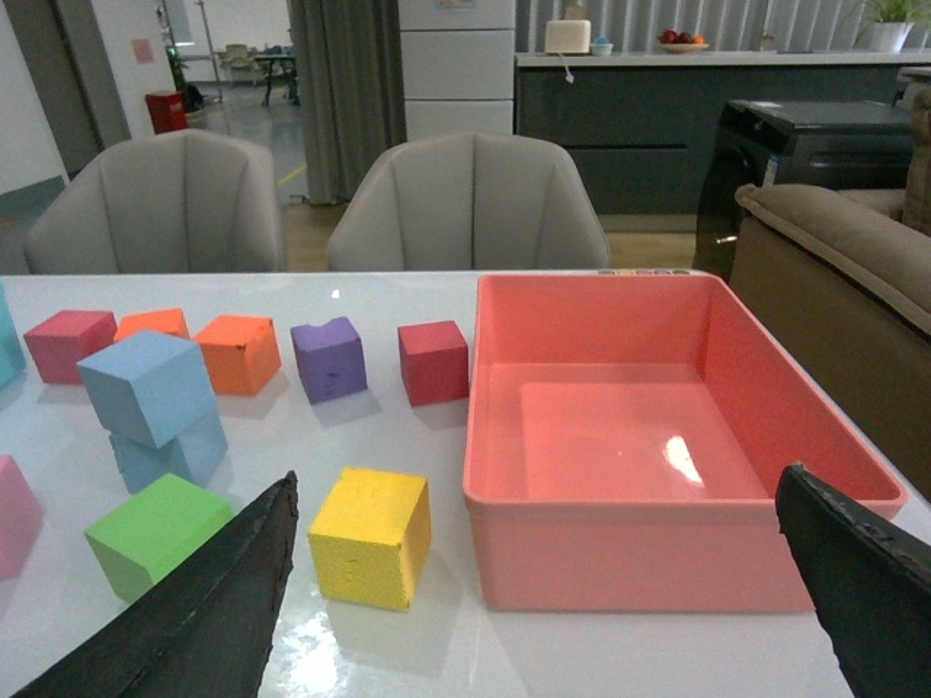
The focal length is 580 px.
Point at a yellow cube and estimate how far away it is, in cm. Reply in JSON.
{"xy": [370, 537], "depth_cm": 34.6}
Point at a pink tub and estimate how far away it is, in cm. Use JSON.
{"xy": [640, 540], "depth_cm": 32.9}
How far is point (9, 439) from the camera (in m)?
0.54
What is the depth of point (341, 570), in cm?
36.3
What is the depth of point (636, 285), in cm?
59.2
